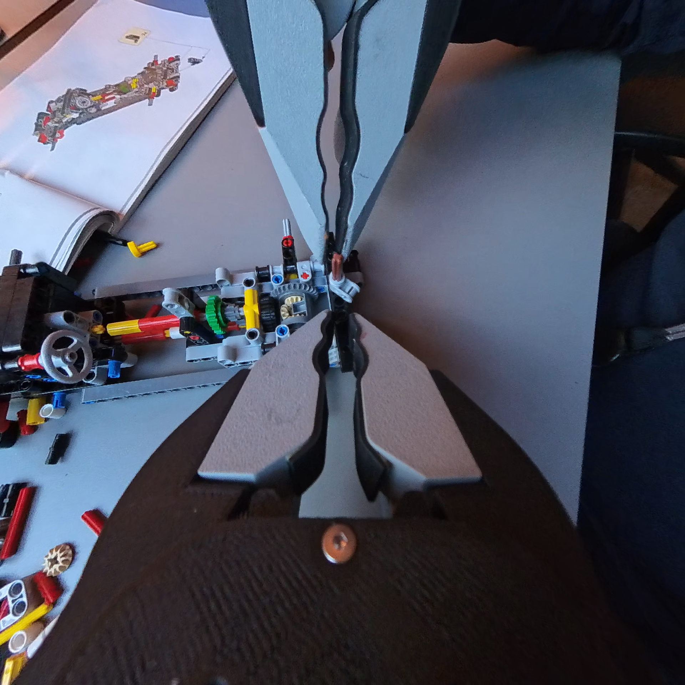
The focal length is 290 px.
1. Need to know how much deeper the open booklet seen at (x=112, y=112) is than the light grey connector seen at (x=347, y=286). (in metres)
0.111
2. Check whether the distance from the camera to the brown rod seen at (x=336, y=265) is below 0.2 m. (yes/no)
yes
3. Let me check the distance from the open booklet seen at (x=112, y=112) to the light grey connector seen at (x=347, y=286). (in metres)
0.292
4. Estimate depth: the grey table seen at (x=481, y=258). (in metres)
0.199
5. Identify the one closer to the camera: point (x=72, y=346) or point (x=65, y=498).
point (x=72, y=346)
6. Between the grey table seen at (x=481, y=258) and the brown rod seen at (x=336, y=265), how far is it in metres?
0.118
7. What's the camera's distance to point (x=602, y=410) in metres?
0.203
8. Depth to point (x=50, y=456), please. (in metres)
0.156
